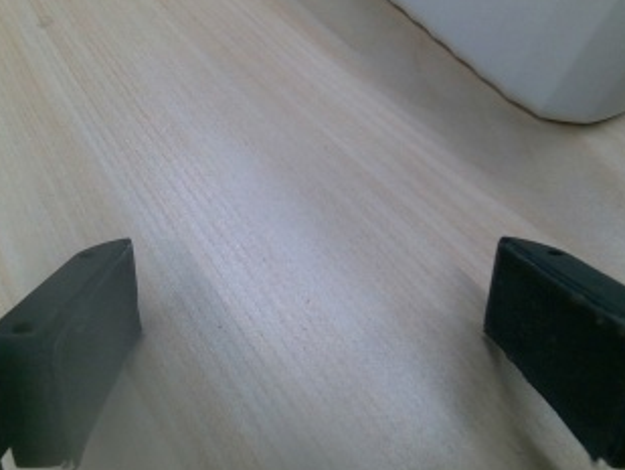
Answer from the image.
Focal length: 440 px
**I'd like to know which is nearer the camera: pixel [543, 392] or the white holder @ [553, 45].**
pixel [543, 392]

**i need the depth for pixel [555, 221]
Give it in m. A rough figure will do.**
roughly 0.12 metres

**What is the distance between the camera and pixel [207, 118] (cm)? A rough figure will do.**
roughly 13 centimetres

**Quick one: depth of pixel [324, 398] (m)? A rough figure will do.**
roughly 0.10 metres

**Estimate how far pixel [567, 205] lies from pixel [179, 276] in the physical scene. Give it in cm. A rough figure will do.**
roughly 10 centimetres

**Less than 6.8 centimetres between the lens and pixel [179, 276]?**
nope

